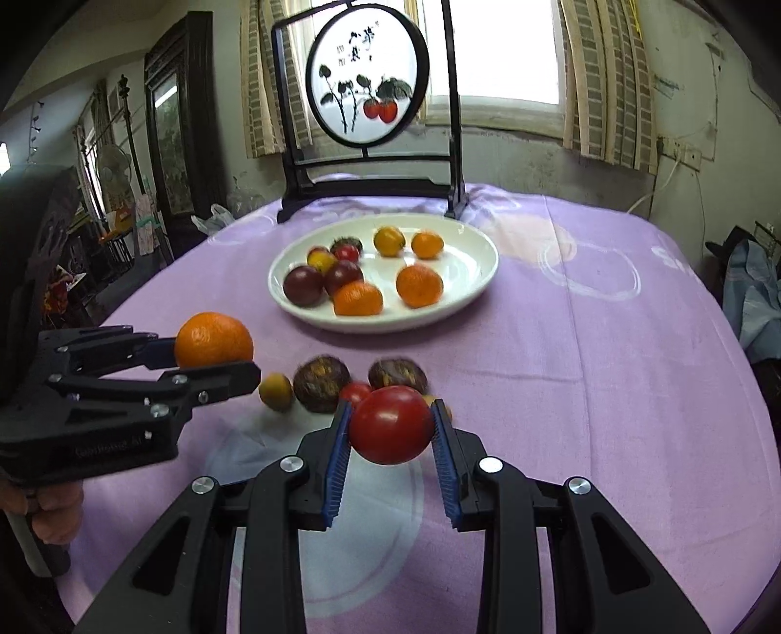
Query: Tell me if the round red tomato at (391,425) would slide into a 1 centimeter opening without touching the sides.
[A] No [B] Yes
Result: A
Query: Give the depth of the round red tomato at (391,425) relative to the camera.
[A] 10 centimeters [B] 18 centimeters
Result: A
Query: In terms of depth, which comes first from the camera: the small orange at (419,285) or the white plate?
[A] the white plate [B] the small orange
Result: B
